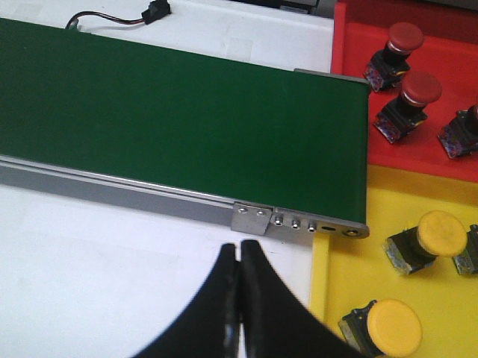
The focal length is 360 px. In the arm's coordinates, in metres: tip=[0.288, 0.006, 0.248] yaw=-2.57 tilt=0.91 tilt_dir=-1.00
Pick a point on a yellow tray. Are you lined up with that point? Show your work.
Yellow tray: at (354, 272)
Spot straight below the gripper: (244, 349)
Offset right in the image ≈ 0.104 m
Offset up in the image ≈ 0.062 m
Image right, in the arm's axes = (cos(yaw), sin(yaw)) = (cos(-2.57), sin(-2.57)) = (-0.841, -0.541)
Image up, in the arm's axes = (-sin(yaw), cos(yaw)) = (0.541, -0.841)
Move = offset right × image right + offset up × image up = 0.104 × (-0.841, -0.541) + 0.062 × (0.541, -0.841) = (-0.054, -0.108) m
Goal = tip + move = (0.288, 0.006) + (-0.054, -0.108) = (0.234, -0.102) m
Length of the move = √((-0.054)² + (-0.108)²) = 0.121 m
Lined up (within 0.02 m)? 0.121 ≥ 0.02, so no
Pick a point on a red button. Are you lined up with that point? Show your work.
Red button: at (405, 36)
Spot straight below the gripper: (244, 349)
Offset right in the image ≈ 0.179 m
Offset up in the image ≈ 0.286 m
Image right, in the arm's axes = (cos(yaw), sin(yaw)) = (cos(-2.57), sin(-2.57)) = (-0.841, -0.541)
Image up, in the arm's axes = (-sin(yaw), cos(yaw)) = (0.541, -0.841)
Move = offset right × image right + offset up × image up = 0.179 × (-0.841, -0.541) + 0.286 × (0.541, -0.841) = (0.004, -0.337) m
Goal = tip + move = (0.288, 0.006) + (0.004, -0.337) = (0.292, -0.331) m
Length of the move = √(0.004² + (-0.337)²) = 0.337 m
Lined up (within 0.02 m)? 0.337 ≥ 0.02, so no
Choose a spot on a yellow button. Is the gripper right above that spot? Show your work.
Yellow button: at (442, 234)
Spot straight below the gripper: (244, 349)
Offset right in the image ≈ 0.157 m
Offset up in the image ≈ 0.071 m
Image right, in the arm's axes = (cos(yaw), sin(yaw)) = (cos(-2.57), sin(-2.57)) = (-0.841, -0.541)
Image up, in the arm's axes = (-sin(yaw), cos(yaw)) = (0.541, -0.841)
Move = offset right × image right + offset up × image up = 0.157 × (-0.841, -0.541) + 0.071 × (0.541, -0.841) = (-0.094, -0.145) m
Goal = tip + move = (0.288, 0.006) + (-0.094, -0.145) = (0.194, -0.139) m
Length of the move = √((-0.094)² + (-0.145)²) = 0.173 m
Lined up (within 0.02 m)? 0.173 ≥ 0.02, so no
